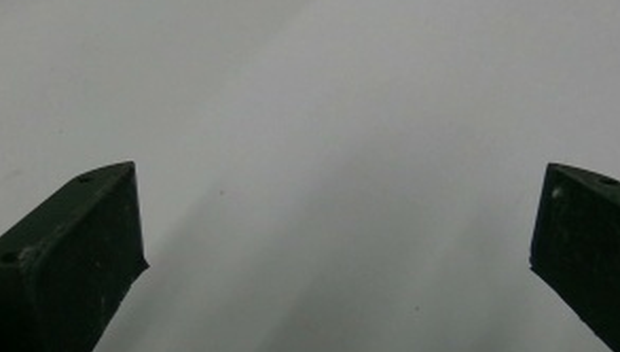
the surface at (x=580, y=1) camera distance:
7 inches
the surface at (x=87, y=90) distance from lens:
7 inches
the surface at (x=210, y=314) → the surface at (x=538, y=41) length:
6 inches
